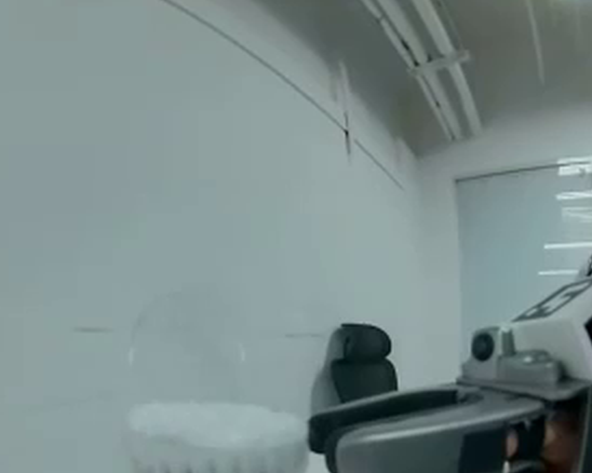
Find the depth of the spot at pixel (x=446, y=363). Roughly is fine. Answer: 2.42m
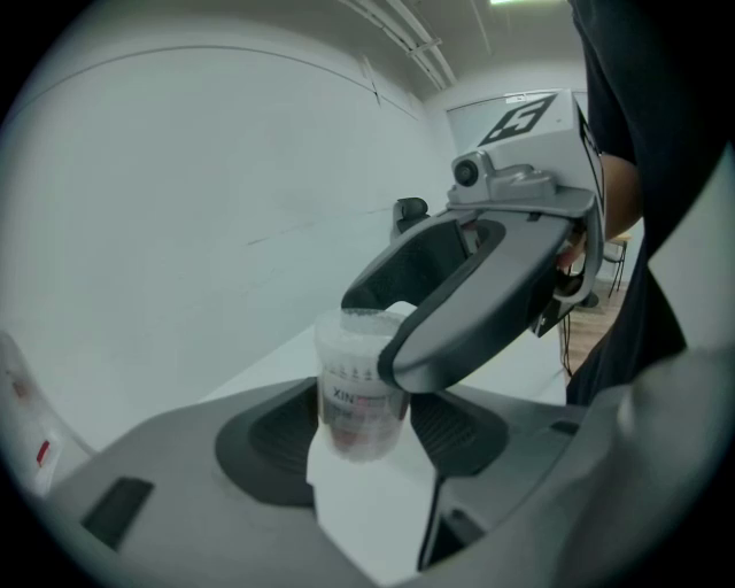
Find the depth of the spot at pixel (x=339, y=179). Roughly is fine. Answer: 0.85m
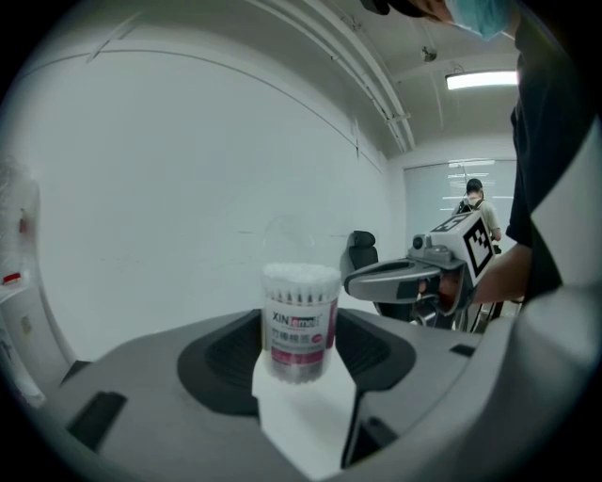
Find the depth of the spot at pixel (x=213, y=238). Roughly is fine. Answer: 0.61m
